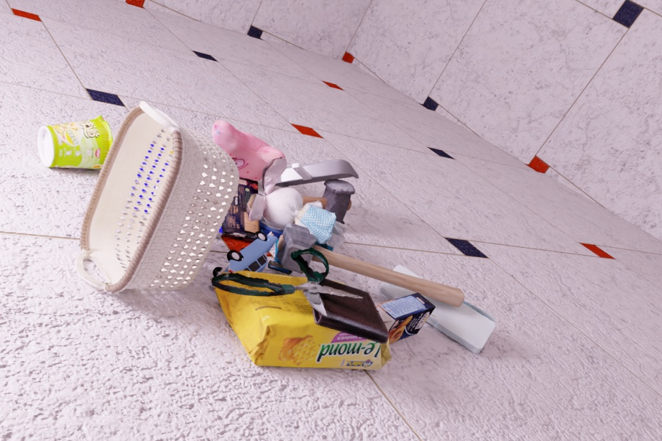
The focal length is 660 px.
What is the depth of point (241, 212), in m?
1.197
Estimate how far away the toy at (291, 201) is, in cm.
120.4
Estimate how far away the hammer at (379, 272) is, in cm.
110.4
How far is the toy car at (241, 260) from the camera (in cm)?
102.5
